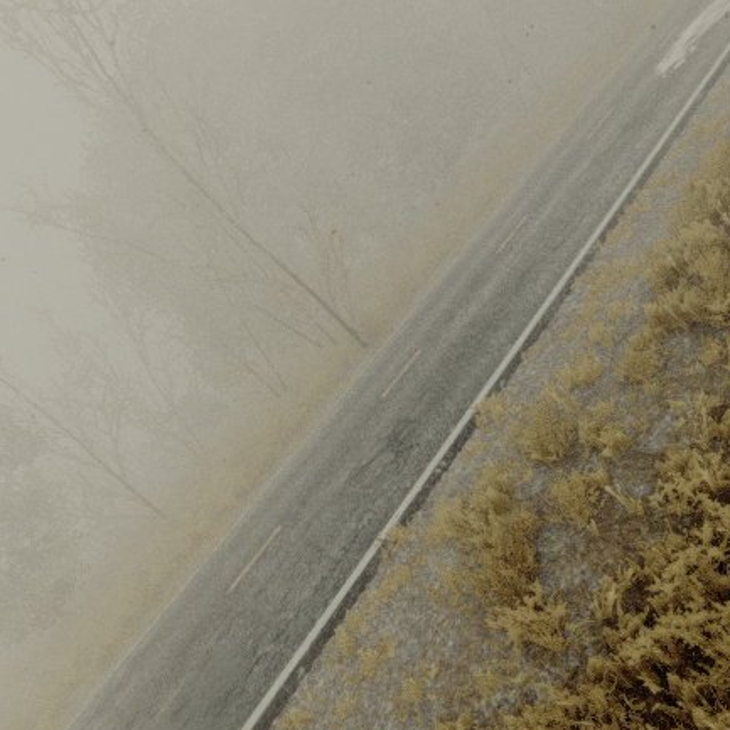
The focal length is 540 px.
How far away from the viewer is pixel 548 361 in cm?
793

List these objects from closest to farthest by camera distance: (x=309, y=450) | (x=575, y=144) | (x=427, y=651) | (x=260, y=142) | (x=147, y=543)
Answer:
(x=427, y=651), (x=309, y=450), (x=575, y=144), (x=147, y=543), (x=260, y=142)

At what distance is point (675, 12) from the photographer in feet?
68.5

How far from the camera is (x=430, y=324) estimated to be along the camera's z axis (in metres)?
13.4

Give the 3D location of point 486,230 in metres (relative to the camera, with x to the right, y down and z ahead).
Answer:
(3.77, -4.06, 17.23)

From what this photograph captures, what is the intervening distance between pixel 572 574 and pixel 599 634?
64 centimetres

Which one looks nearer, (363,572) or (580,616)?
(580,616)

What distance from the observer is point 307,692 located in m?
5.77

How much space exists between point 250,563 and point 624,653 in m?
7.79

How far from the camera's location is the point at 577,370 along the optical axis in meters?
7.12

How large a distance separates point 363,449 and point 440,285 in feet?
24.5

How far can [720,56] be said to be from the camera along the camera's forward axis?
12.7 metres

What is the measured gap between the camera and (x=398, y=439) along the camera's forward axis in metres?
9.28

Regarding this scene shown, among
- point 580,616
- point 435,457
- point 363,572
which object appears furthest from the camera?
point 435,457

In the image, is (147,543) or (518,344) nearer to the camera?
(518,344)

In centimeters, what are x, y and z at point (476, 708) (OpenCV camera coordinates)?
(92, 285, 413)

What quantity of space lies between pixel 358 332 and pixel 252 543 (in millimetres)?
9143

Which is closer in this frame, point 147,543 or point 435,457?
point 435,457

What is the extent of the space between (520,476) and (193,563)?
11067 millimetres

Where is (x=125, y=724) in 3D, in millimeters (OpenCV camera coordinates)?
(-4015, 6030, 8461)

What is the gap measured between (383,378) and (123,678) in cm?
846

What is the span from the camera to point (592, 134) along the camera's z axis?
52.0 ft
